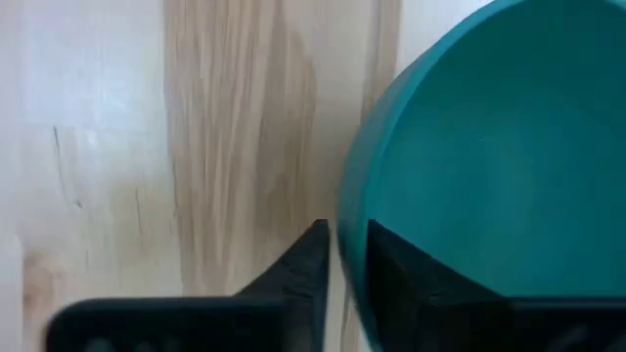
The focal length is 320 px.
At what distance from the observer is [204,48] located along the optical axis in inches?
5.08

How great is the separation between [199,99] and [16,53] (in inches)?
2.39

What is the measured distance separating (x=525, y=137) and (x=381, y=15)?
9.1cm

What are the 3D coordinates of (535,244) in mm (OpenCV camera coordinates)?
(109, 33, 155)

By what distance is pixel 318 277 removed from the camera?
6.6 centimetres

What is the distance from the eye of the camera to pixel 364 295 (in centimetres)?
8.7

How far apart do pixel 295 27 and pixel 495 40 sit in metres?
0.081

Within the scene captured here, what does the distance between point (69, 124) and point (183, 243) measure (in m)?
0.062

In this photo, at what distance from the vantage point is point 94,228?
4.88 inches

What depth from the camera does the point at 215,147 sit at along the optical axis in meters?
0.135

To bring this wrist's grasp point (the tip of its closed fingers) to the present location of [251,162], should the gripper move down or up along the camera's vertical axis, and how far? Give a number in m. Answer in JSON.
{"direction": "up", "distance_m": 0.026}

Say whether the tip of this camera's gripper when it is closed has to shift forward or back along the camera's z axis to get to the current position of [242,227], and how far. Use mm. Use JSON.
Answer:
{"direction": "forward", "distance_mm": 34}

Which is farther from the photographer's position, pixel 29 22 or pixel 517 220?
pixel 517 220

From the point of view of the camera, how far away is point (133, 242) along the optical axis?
129mm

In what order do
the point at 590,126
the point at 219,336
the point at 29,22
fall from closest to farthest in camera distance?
the point at 219,336 → the point at 29,22 → the point at 590,126

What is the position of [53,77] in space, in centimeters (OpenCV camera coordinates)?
(-9.5, -3.7, 11.3)

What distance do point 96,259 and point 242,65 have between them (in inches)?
3.90

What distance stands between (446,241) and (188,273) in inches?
4.68

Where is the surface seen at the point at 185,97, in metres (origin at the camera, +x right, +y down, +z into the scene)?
(-0.053, -0.033, 0.129)

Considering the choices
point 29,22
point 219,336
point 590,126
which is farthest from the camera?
point 590,126

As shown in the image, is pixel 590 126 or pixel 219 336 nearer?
pixel 219 336

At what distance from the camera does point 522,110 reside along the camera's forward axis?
0.146 meters

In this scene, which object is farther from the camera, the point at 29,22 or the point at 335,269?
the point at 335,269

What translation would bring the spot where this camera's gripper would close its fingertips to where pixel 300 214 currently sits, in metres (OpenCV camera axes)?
(-0.017, -0.002, 0.043)

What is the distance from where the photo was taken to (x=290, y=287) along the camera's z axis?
61 millimetres

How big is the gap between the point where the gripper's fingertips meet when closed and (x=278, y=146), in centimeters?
5.6

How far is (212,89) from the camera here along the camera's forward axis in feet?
0.433
